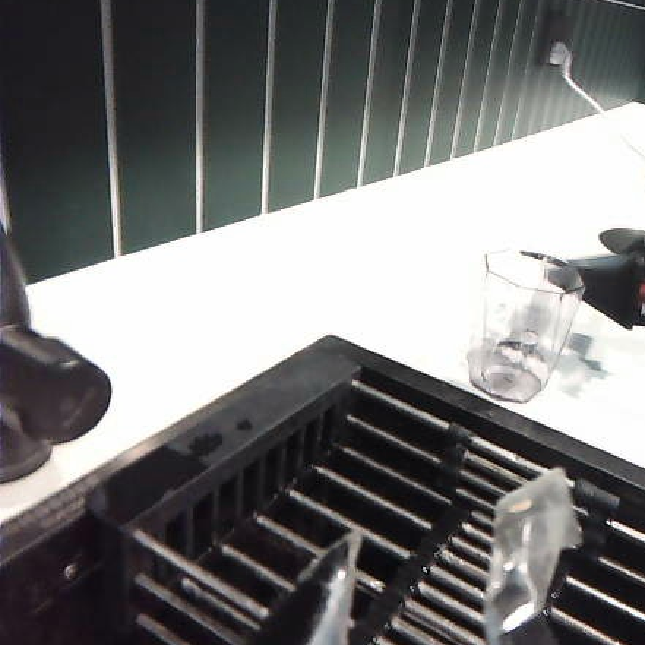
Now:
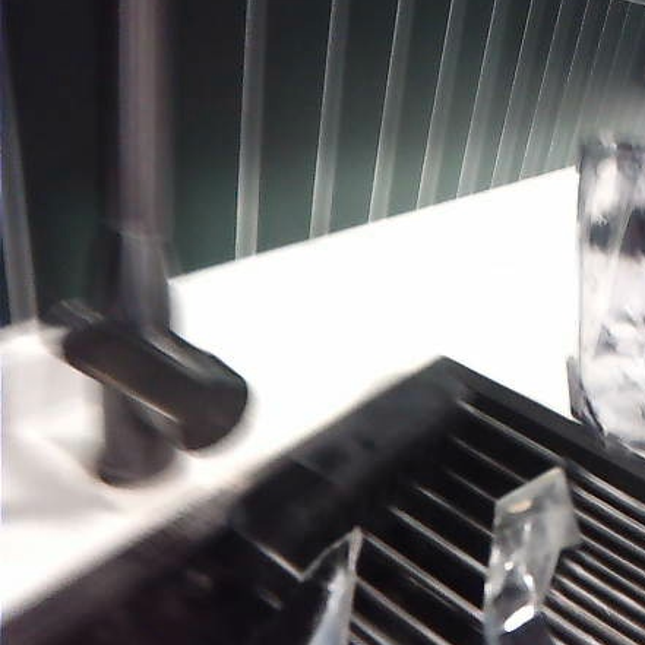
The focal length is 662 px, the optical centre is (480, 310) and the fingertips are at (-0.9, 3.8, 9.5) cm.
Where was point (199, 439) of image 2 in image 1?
[52, 428]
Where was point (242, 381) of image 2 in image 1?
[98, 369]
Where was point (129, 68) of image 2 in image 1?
out of view
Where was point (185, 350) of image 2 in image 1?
[34, 342]
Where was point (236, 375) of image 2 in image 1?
[91, 364]
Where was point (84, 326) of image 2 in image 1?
out of view
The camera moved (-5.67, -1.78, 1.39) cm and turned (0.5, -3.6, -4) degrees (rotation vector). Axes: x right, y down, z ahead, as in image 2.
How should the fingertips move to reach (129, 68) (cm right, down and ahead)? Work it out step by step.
Same point in image 1: out of view, so can't triangulate
Depth by eye ≈ 27.6 cm
Right of the camera ≈ -14.5 cm
Down from the camera ≈ -10.0 cm
Offset = (right, down, depth) - fingertips = (-14.5, -10.0, 27.6) - (-0.9, 3.8, 9.5) = (-13.6, -13.8, 18.1) cm
Between the fingers? no
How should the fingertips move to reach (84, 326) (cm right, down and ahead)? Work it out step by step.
Same point in image 1: out of view, so can't triangulate
Depth by eye ≈ 24.2 cm
Right of the camera = (x - centre x) · depth / focal length = (84 - 480) · 24.2 / 662 = -14.5 cm
Down from the camera = (y - centre y) · depth / focal length = (326 - 310) · 24.2 / 662 = 0.6 cm
Offset = (right, down, depth) - fingertips = (-14.5, 0.6, 24.2) - (-0.9, 3.8, 9.5) = (-13.6, -3.2, 14.7) cm
Between the fingers? no
